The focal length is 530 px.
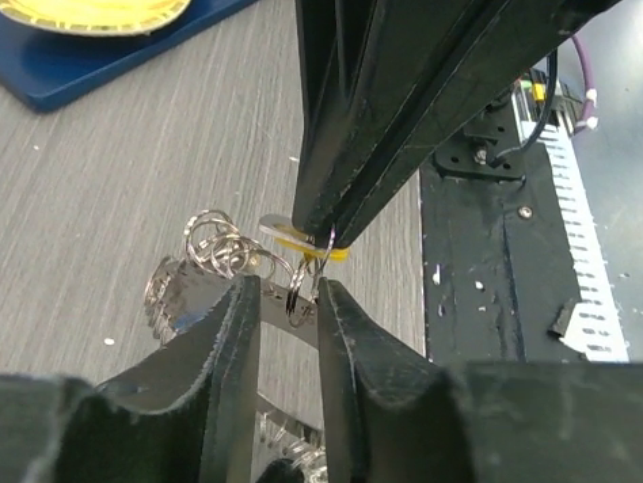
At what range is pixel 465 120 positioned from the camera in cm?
11.2

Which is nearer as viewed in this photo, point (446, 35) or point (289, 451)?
point (446, 35)

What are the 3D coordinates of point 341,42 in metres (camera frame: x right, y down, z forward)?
(0.004, -0.045, 0.118)

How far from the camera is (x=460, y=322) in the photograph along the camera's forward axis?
342 mm

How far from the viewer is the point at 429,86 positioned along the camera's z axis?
0.106m

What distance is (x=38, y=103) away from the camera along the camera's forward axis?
0.392 metres

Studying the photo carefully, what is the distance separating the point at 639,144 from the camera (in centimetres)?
45.0

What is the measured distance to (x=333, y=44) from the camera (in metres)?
0.136

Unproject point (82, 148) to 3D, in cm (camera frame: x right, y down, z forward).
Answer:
(-17.9, -6.9, 38.8)

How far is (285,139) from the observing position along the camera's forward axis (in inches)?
16.30

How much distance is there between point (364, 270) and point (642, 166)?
258mm

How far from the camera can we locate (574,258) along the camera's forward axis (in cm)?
37.8

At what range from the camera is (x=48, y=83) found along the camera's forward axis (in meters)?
0.416

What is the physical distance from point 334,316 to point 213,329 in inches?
0.98

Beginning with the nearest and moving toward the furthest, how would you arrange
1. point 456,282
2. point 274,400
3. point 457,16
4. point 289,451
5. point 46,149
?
point 457,16, point 289,451, point 274,400, point 456,282, point 46,149

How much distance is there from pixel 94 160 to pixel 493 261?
0.294 m

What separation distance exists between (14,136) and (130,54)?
11.4 centimetres

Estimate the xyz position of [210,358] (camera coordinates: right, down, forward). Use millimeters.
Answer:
(-18, 19, 88)

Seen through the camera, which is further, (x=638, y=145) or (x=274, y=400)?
(x=638, y=145)

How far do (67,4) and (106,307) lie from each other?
30.3 cm

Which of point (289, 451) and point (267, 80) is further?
point (267, 80)

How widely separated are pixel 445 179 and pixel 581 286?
0.392ft

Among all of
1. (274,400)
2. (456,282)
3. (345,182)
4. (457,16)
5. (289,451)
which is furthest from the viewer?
(456,282)
